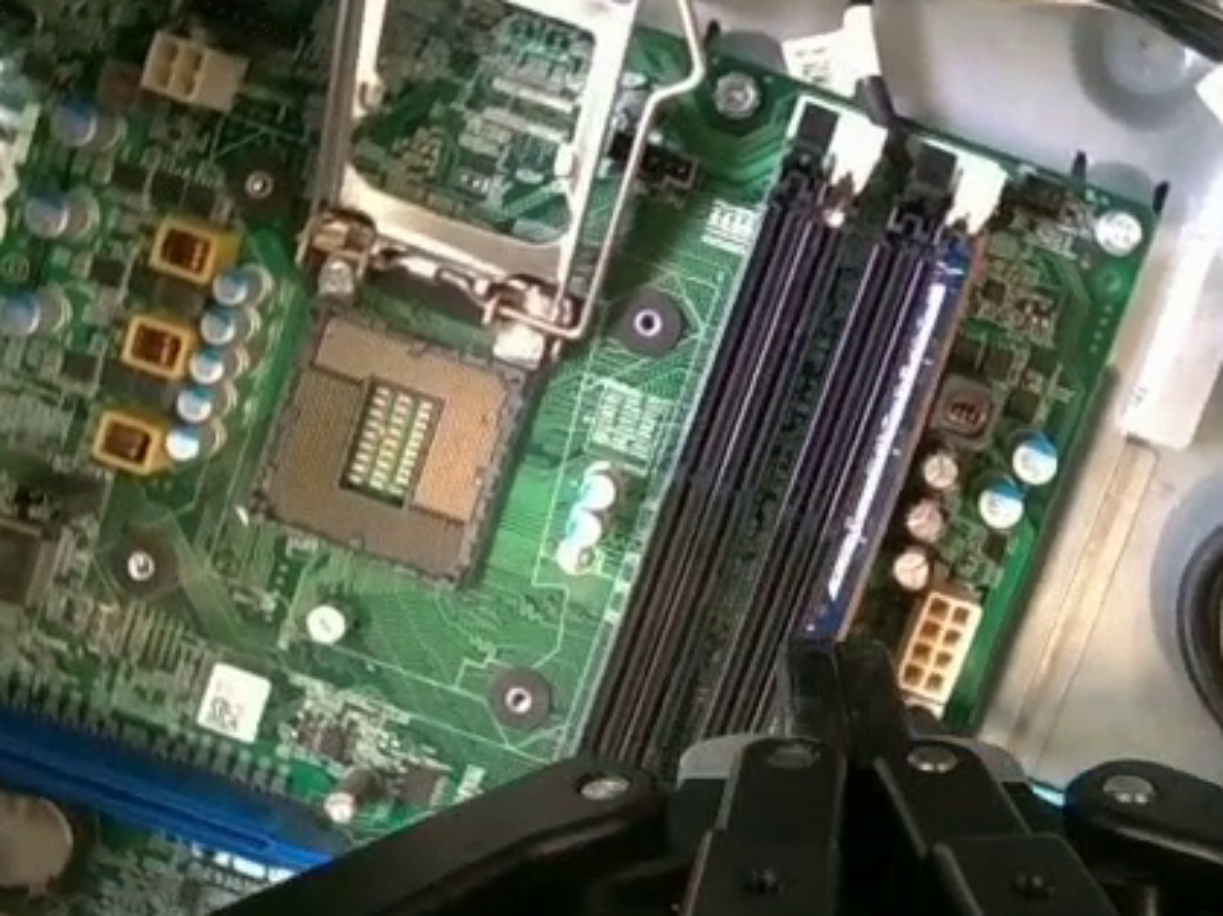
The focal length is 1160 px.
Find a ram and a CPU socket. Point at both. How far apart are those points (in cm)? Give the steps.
Ram: pixel (897, 415), depth ≈ 19.8 cm
CPU socket: pixel (389, 441), depth ≈ 21.2 cm
Gap in the image plane ≈ 9.2 cm
Depth gap = 21.2 - 19.8 = 1.4 cm
Straight-line distance = √(gap in the image plane² + depth gap²) = √(9.2² + 1.4²) = 9.3 cm
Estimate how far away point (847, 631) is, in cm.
20.6
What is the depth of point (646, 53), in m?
0.204
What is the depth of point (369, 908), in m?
0.089
